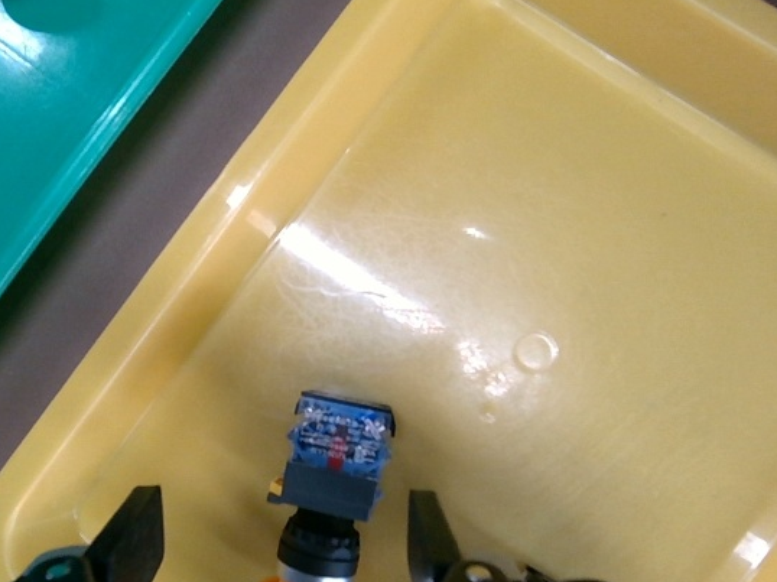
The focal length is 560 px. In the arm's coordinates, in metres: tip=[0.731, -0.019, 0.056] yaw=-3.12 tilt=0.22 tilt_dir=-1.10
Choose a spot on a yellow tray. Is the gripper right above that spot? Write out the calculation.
Yellow tray: pixel (497, 223)
Where the gripper would land: (302, 490)
Gap right in the image ≈ 0.075 m
Gap up in the image ≈ 0.098 m
Image right, in the arm's axes = (cos(yaw), sin(yaw)) = (cos(-3.12), sin(-3.12)) = (-1.000, -0.022)
Image up, in the arm's axes = (-sin(yaw), cos(yaw)) = (0.022, -1.000)
Move = gap right × image right + gap up × image up = 0.075 × (-1.000, -0.022) + 0.098 × (0.022, -1.000) = (-0.073, -0.100) m
Target = tip + move = (0.731, -0.019) + (-0.073, -0.100) = (0.658, -0.119) m
Length of the move = √((-0.073)² + (-0.100)²) = 0.124 m
Lined up (within 0.02 m)? 0.124 ≥ 0.02, so no
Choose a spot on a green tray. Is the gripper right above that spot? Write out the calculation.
Green tray: pixel (22, 81)
Where the gripper would land: (302, 490)
Gap right in the image ≈ -0.127 m
Gap up in the image ≈ 0.169 m
Image right, in the arm's axes = (cos(yaw), sin(yaw)) = (cos(-3.12), sin(-3.12)) = (-1.000, -0.022)
Image up, in the arm's axes = (-sin(yaw), cos(yaw)) = (0.022, -1.000)
Move = gap right × image right + gap up × image up = -0.127 × (-1.000, -0.022) + 0.169 × (0.022, -1.000) = (0.131, -0.166) m
Target = tip + move = (0.731, -0.019) + (0.131, -0.166) = (0.862, -0.185) m
Length of the move = √(0.131² + (-0.166)²) = 0.211 m
Lined up (within 0.02 m)? 0.211 ≥ 0.02, so no
